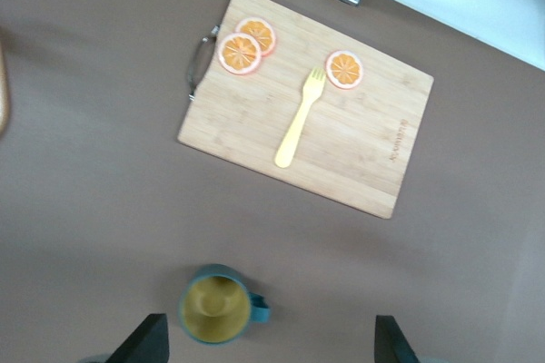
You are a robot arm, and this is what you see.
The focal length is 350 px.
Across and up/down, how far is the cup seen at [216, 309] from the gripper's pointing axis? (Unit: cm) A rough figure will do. The gripper should go 9 cm left and 11 cm down.
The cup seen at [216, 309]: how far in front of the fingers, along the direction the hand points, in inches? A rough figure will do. 12 in from the fingertips.
